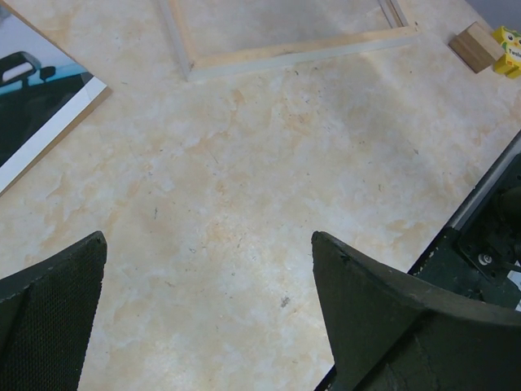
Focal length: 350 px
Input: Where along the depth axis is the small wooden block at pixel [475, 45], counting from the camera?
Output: About 48.3cm from the camera.
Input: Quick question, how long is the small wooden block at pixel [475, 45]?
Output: About 6.0cm, I think.
